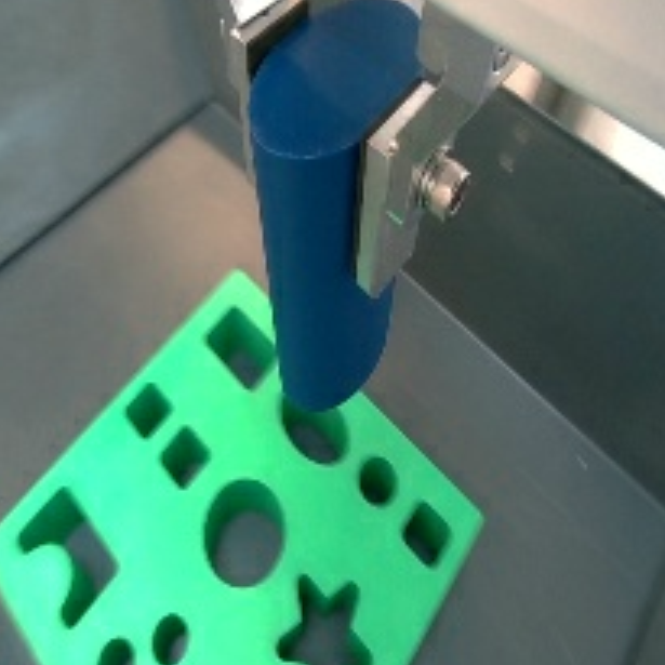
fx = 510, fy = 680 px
Distance of the surface at <465, 617> from the lens in inches? Answer in JSON.
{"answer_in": 14.2}
Guess how far the block seen at <121, 517> is from the lens. Use inches. Answer in JSON.
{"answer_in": 12.6}
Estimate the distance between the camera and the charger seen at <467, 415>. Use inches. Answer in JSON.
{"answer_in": null}
Find the peg. Give the pixel, then the depth in inches. Answer in JSON.
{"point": [316, 257], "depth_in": 5.1}
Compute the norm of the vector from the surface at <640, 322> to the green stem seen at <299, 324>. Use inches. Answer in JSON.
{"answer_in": null}
